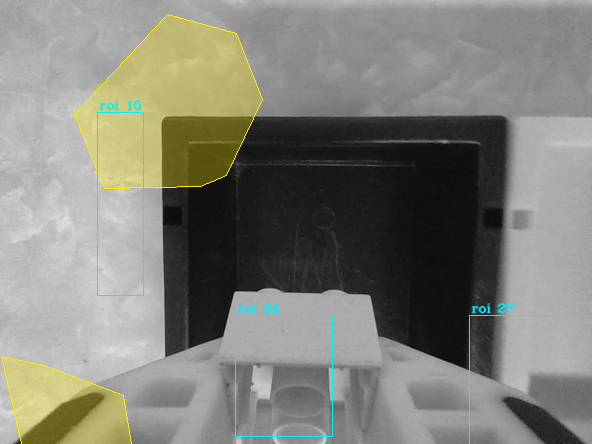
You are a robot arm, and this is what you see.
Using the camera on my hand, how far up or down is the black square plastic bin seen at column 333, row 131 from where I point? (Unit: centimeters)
up 3.9 centimeters
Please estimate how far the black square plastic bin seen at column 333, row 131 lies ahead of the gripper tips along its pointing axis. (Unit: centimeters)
5.6 centimeters
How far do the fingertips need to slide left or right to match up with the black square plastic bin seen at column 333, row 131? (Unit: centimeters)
right 1.1 centimeters
